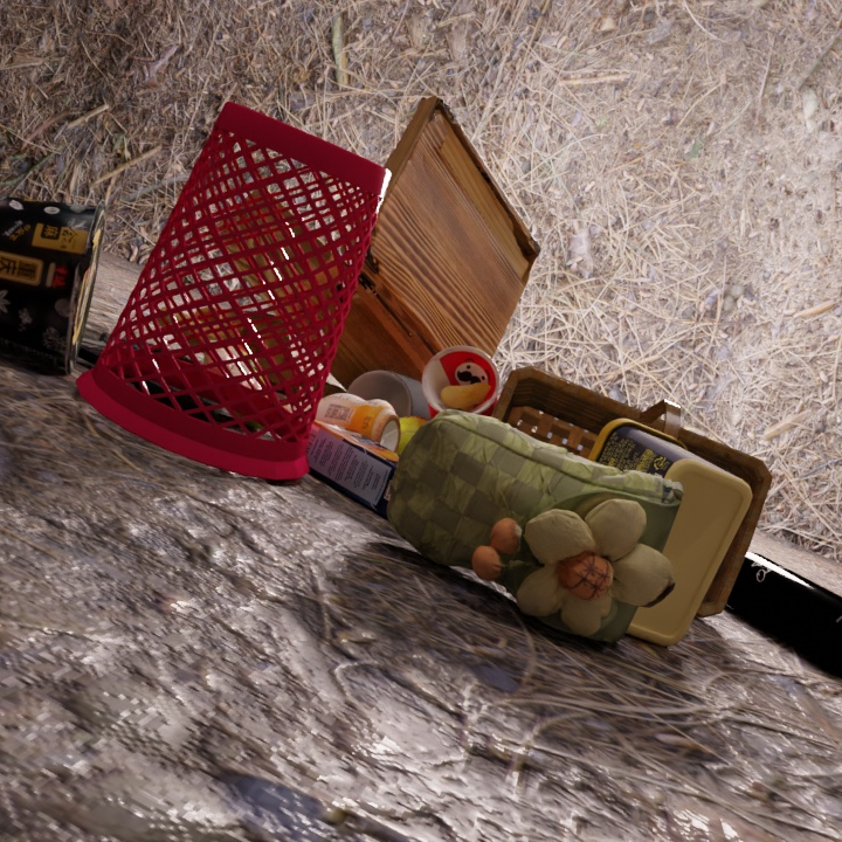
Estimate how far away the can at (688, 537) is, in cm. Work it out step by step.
Edges: (713, 464), (628, 633)
True span ≈ 13.6 cm
Span in pixels = √((713 - 628)² + (633 - 464)²) = 189 px
Focal length ≈ 1070 px
Depth = focal length · true span / span in pixels = 1070 · 13.6 / 189 = 77.0 cm
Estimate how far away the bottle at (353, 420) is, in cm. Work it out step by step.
Edges: (318, 403), (401, 435)
True span ≈ 7.9 cm
Span in pixels = √((401 - 318)² + (435 - 403)²) = 89 px
Depth = focal length · true span / span in pixels = 1070 · 7.9 / 89 = 95.0 cm
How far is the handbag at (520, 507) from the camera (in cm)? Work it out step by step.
Edges: (389, 486), (675, 585)
True span ≈ 18.9 cm
Span in pixels = √((675 - 389)² + (585 - 486)²) = 303 px
Depth = focal length · true span / span in pixels = 1070 · 18.9 / 303 = 66.7 cm
